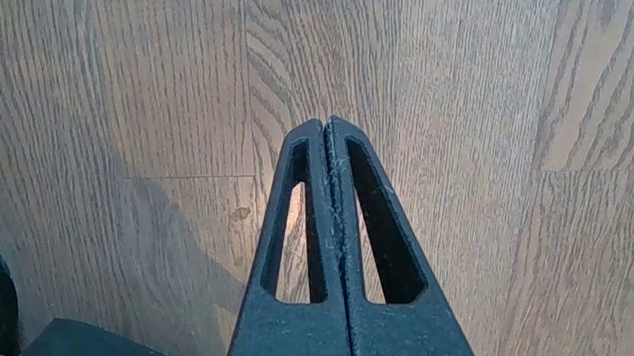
[INFO] foreground pick, point (95, 83) vs point (490, 293): point (95, 83)
[INFO] real distance point (95, 83) to point (490, 293) (cm): 42.1
[INFO] lens-to-point (566, 215) distance (cm): 50.4
[INFO] est. distance point (515, 321) to point (353, 7) (cm): 35.3
